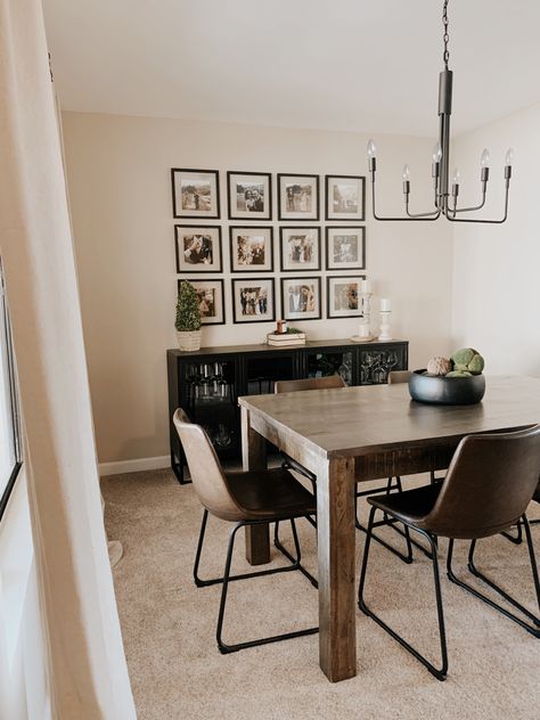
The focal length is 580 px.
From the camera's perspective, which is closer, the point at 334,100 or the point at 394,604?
the point at 394,604

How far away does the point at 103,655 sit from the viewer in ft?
4.53

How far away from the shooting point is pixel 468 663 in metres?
2.03

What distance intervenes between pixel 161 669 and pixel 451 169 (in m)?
4.49

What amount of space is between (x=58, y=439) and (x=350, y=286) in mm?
3760

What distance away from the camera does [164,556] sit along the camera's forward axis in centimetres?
293

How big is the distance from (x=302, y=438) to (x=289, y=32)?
2023 mm

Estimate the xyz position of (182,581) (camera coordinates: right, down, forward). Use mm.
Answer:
(-401, 1018, 2662)

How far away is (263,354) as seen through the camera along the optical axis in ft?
13.8

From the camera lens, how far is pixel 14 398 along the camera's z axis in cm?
232

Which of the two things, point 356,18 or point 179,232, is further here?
point 179,232

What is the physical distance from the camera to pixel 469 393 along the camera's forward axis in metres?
2.53

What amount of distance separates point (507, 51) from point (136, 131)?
2427 millimetres

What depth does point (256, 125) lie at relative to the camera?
436 cm

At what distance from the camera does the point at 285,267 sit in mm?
4574

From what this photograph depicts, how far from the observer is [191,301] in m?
4.10

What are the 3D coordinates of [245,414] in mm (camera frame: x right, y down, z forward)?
(-116, 257, 2746)

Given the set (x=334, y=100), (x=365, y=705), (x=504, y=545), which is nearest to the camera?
(x=365, y=705)

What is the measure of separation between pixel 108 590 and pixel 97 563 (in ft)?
0.34

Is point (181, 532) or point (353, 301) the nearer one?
point (181, 532)

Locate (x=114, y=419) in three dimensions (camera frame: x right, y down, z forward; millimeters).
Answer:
(-1146, 441, 4270)

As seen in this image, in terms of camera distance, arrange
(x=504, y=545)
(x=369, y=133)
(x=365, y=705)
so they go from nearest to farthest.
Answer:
(x=365, y=705), (x=504, y=545), (x=369, y=133)

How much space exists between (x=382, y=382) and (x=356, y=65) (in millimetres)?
2301
